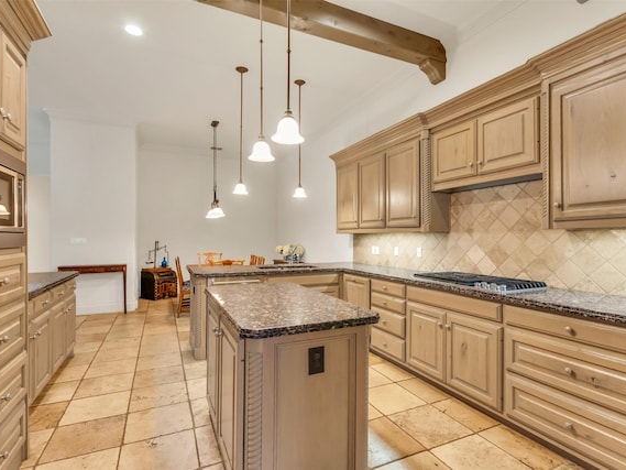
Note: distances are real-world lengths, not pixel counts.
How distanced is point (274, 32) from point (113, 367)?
3.45 m

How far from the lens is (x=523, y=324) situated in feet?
6.67

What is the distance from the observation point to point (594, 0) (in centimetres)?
219

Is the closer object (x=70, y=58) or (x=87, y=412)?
(x=87, y=412)

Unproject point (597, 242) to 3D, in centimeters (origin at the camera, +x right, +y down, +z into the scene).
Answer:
(184, 5, 218)

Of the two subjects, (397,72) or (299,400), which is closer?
(299,400)

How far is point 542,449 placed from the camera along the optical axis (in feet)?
6.43

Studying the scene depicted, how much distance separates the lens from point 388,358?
3299 mm

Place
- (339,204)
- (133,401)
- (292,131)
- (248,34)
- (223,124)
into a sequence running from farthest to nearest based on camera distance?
(223,124), (339,204), (248,34), (133,401), (292,131)

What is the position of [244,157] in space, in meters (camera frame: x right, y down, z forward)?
(-1.52, -1.73, 7.77)

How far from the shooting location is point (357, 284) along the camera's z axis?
3.66m

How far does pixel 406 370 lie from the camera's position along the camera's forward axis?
3.11m

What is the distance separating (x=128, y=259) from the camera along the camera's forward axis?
224 inches

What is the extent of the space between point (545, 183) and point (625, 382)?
46.7 inches

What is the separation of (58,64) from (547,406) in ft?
17.2

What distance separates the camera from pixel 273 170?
8.23 m

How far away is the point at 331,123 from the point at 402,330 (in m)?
3.64

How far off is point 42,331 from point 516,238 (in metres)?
3.68

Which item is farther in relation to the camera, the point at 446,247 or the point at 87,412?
the point at 446,247

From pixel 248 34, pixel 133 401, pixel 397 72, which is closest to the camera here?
pixel 133 401

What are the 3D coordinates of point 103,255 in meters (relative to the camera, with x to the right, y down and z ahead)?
(-3.31, 0.33, 5.55)

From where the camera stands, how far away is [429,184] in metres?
3.19

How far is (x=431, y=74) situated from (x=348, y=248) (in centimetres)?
250
